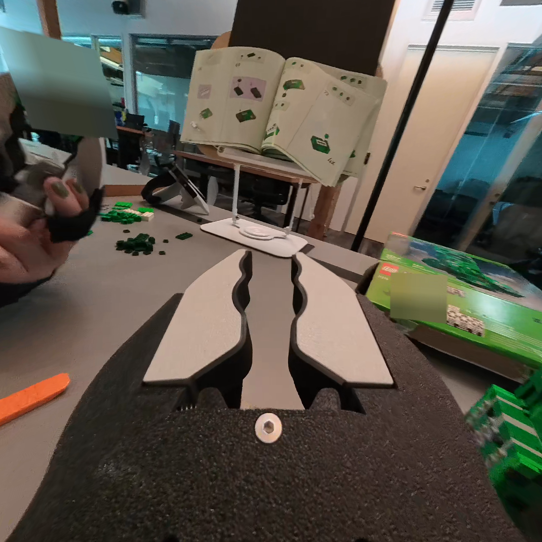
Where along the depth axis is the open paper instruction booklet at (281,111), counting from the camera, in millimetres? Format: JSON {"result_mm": 399}
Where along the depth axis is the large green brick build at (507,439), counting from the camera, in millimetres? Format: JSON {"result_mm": 139}
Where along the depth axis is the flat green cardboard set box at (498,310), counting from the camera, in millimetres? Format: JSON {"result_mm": 254}
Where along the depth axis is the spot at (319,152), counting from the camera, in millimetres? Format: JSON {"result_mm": 409}
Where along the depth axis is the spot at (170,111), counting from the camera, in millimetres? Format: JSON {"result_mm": 4614}
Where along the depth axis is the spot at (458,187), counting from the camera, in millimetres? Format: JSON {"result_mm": 3122}
